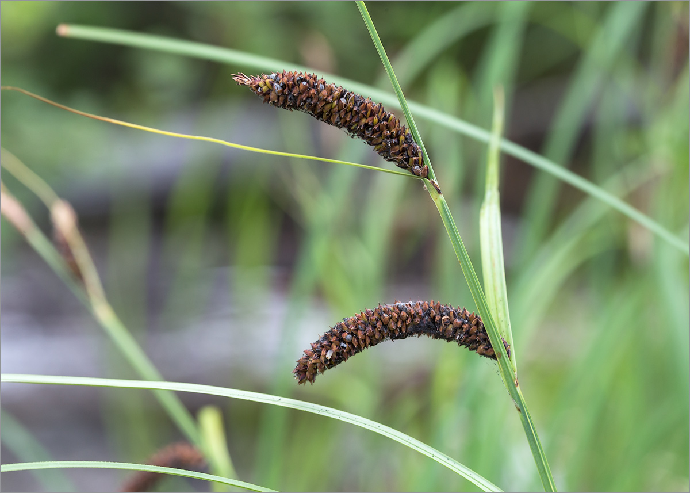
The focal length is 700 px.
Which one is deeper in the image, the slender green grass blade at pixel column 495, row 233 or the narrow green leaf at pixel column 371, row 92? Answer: The narrow green leaf is more distant.
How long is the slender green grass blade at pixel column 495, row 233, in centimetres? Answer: Best guess, 4.4 cm.
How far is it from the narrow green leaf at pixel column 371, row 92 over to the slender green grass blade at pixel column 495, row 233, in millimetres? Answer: I'd say 54 mm.
